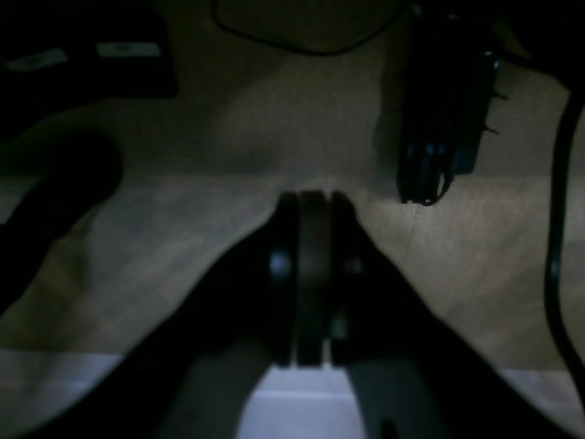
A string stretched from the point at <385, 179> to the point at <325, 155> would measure 12.1 cm.
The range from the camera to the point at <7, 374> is 115.9 cm.
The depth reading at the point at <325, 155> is 74.1 cm.
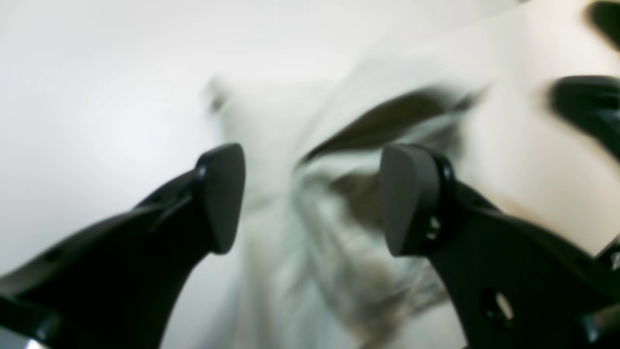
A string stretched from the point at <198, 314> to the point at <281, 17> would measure 25.9 cm.
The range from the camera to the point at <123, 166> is 17.2 cm.
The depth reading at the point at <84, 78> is 17.6 cm.
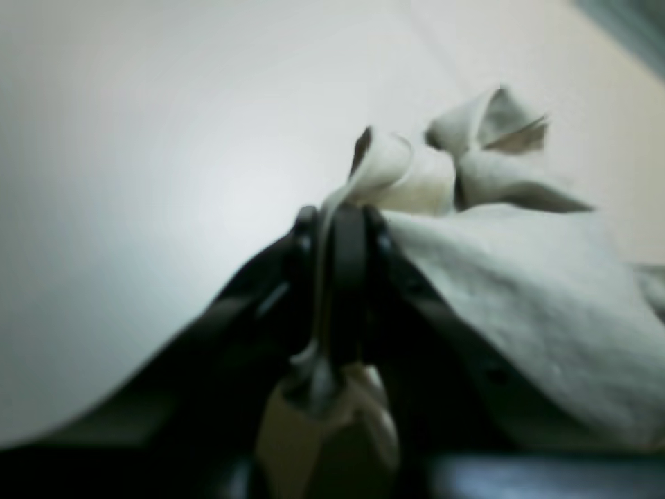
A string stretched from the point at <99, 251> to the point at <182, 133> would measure 8.4 cm.
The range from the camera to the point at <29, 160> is 18.7 cm.
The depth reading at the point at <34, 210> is 17.9 cm.
